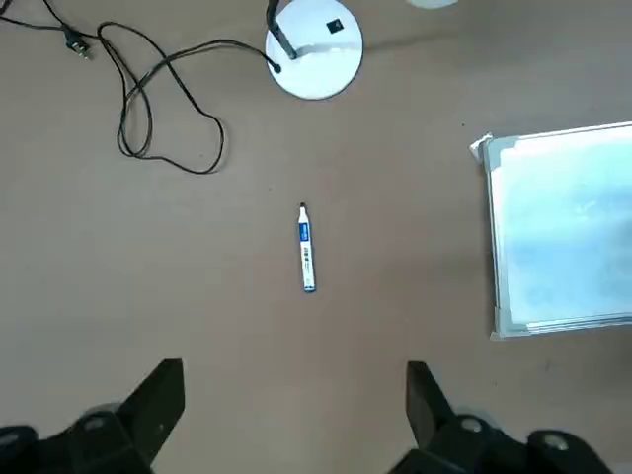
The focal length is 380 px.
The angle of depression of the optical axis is 83°.
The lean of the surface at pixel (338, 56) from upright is 85°.
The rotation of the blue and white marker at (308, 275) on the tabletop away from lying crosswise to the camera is 85°.
